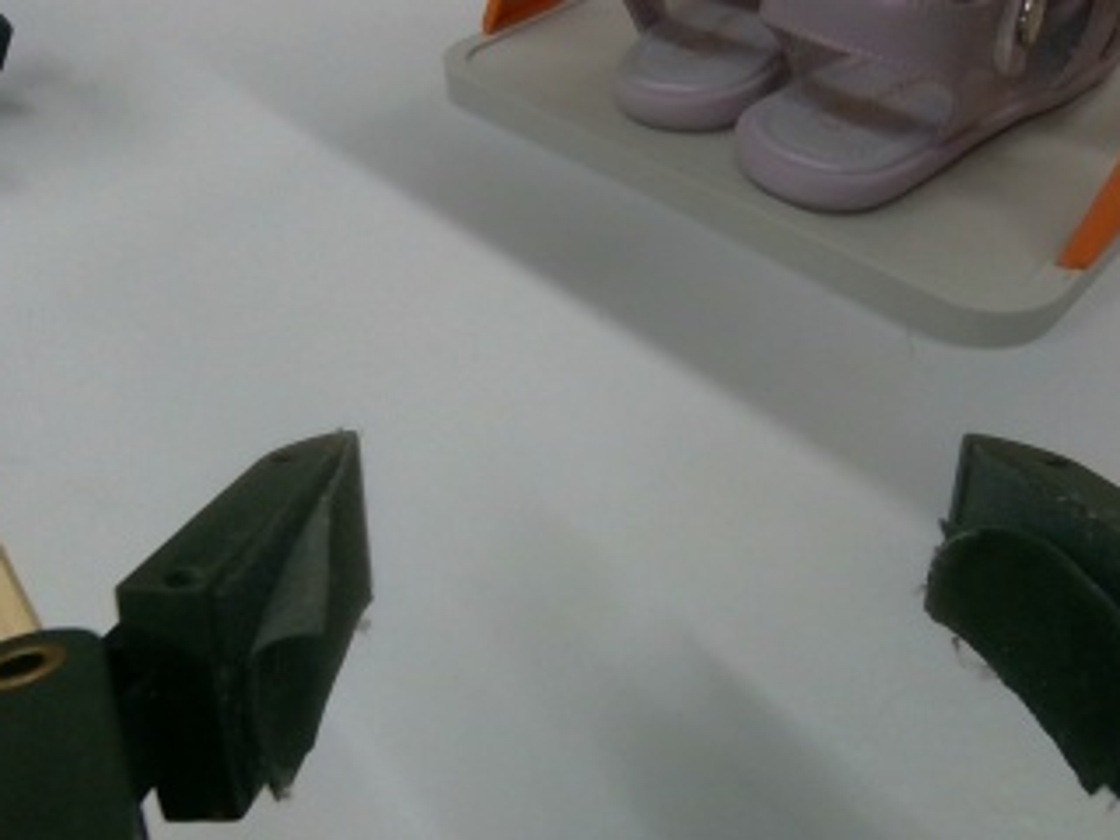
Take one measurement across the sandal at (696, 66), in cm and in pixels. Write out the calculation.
Actual size: about 5.5 cm
Edges: (621, 66), (782, 66)
Apparent size = 782 - 621 = 161 px
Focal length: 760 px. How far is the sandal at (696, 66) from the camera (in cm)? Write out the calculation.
Distance = focal length * actual size / apparent size = 760 * 5.5 / 161 = 26.0 cm
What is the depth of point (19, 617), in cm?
17.0
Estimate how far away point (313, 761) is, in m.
0.137
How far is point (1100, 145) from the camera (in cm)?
23.2
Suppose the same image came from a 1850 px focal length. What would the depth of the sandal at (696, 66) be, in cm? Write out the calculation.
Distance = focal length * actual size / apparent size = 1850 * 5.5 / 161 = 63.2 cm
